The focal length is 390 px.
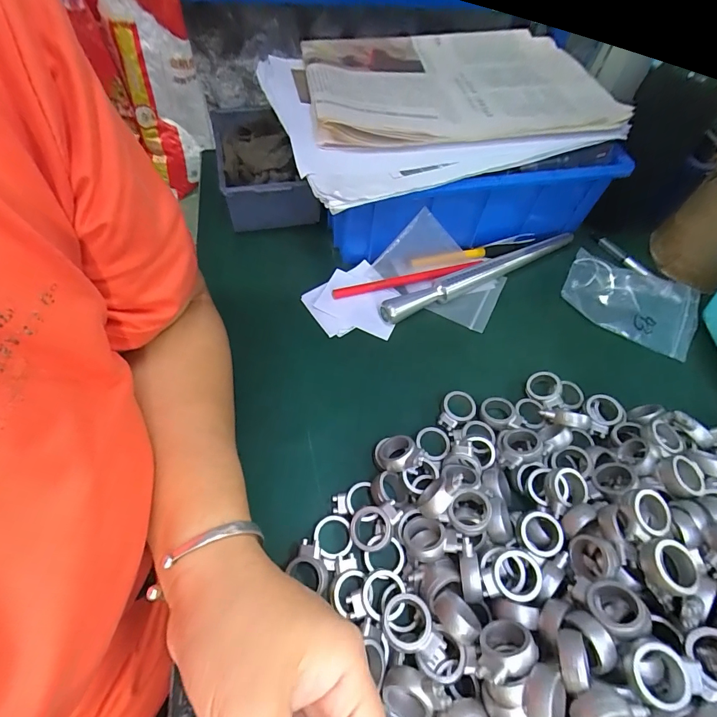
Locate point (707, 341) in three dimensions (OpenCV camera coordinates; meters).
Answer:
(0.322, -0.016, 0.360)

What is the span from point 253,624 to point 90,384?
121 millimetres

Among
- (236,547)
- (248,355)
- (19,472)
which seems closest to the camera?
(19,472)

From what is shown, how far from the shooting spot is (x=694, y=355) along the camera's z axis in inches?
13.96

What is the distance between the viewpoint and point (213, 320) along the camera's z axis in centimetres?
27.9

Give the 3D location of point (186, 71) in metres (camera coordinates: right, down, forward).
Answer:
(-0.742, -1.237, 1.680)

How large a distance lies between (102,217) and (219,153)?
0.304 m

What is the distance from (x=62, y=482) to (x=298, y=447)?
5.97 inches

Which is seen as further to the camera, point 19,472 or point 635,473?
point 635,473

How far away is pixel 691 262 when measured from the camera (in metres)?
0.391

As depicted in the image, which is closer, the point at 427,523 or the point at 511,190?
the point at 427,523

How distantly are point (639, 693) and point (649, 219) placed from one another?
1.395ft

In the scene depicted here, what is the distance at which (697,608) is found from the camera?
19.6 centimetres

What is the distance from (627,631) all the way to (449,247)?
1.051 ft

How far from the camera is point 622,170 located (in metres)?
0.365

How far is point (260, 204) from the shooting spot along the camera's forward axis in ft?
1.263

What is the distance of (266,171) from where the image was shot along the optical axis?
397 mm

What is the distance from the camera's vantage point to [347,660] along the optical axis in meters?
0.159

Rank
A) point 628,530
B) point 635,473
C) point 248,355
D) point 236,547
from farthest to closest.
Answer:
point 248,355, point 635,473, point 628,530, point 236,547

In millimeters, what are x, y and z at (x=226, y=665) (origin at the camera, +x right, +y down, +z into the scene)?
(-48, 111, 141)

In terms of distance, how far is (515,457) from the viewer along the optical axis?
0.270 m

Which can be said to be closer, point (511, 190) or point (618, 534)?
point (618, 534)

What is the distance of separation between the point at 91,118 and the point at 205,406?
0.145m
